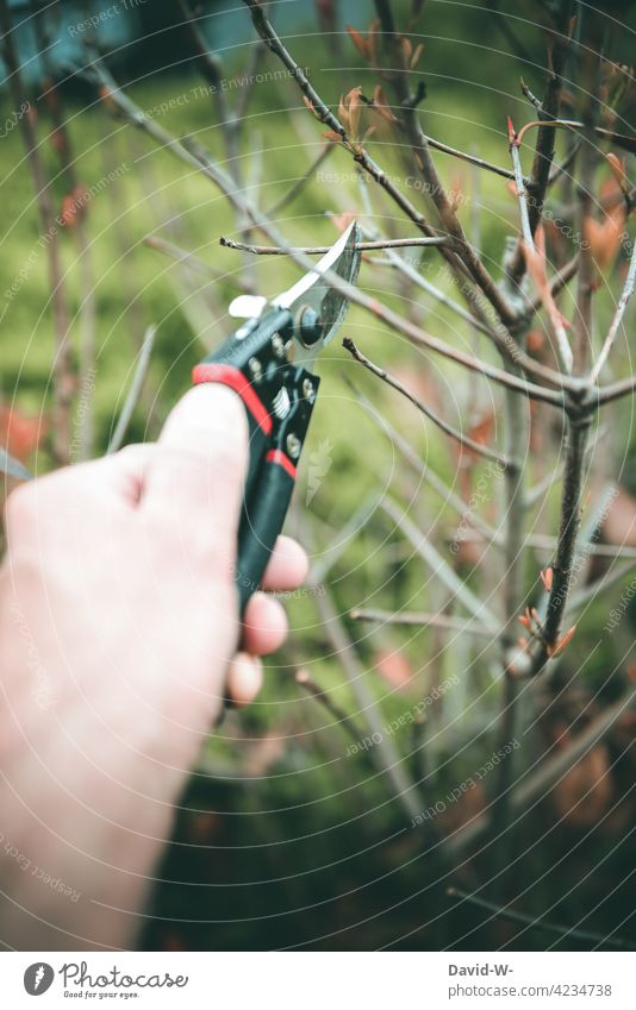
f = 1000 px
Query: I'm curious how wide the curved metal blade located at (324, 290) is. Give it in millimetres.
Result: 21 mm
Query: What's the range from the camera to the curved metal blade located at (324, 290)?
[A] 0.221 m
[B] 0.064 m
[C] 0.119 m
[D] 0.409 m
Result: [D]
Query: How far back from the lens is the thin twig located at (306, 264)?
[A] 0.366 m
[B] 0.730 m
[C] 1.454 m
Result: [A]
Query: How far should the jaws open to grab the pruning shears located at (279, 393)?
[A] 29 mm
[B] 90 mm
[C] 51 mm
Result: [C]
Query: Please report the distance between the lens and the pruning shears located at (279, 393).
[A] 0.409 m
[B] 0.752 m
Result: [A]
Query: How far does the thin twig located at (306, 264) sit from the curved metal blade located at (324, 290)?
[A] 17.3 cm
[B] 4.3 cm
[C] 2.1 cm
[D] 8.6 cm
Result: [B]
